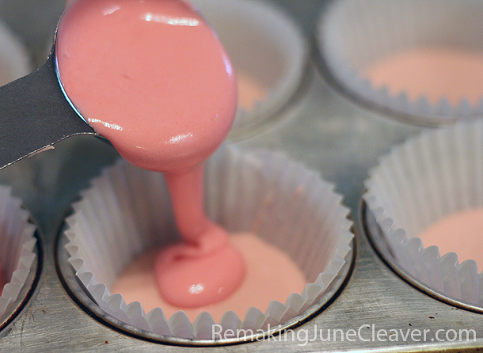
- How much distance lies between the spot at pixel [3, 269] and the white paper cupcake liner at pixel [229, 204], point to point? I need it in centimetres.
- approximately 5.9 cm
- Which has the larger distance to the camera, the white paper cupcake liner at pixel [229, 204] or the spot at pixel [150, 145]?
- the white paper cupcake liner at pixel [229, 204]
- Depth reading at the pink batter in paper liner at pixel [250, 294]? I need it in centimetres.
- approximately 19.8 cm
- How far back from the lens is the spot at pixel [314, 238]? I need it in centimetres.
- approximately 19.7 cm
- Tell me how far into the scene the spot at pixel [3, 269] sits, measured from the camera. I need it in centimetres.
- approximately 19.1 cm
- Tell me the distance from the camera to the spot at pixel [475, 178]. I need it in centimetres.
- approximately 21.3 cm
